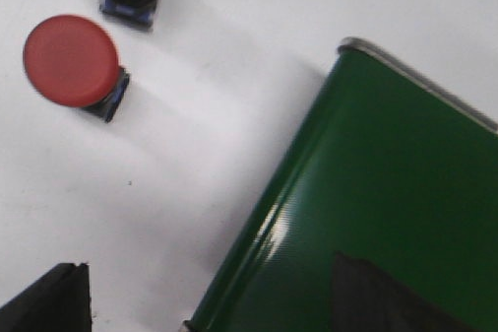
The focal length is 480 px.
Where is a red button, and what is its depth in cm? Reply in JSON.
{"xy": [70, 55], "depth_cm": 19.9}
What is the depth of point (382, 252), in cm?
22.3
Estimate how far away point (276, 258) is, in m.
0.216
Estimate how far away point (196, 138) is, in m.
0.281
